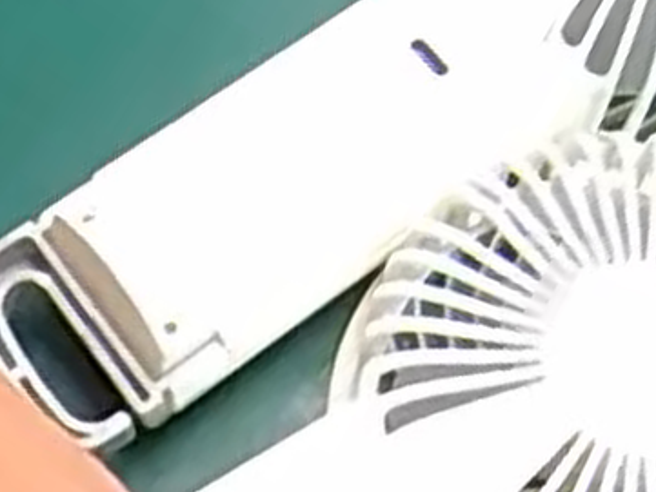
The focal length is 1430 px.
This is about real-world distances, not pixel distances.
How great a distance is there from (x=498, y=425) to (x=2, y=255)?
9.0 cm

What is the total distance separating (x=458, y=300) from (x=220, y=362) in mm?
40

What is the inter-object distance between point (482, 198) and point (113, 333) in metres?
0.061

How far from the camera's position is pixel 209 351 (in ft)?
0.734

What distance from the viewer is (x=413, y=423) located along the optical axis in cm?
20.7

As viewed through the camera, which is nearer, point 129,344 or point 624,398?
point 624,398

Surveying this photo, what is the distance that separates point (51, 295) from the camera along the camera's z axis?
0.227 meters

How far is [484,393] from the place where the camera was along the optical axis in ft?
0.676

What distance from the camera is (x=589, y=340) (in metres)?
0.205

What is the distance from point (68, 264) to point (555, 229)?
0.076m

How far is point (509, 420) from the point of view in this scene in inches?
8.03

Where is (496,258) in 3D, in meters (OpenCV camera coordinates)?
(0.025, 0.002, 0.210)

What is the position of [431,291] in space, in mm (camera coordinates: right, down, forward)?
(15, 7, 211)

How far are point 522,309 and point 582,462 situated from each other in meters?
0.024

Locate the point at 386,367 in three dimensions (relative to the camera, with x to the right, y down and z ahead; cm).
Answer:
(0.9, 1.8, 21.5)

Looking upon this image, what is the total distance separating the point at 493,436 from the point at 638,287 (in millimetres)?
30

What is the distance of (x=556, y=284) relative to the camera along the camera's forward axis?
209mm

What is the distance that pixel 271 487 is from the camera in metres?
0.212

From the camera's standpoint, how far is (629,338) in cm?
20.3
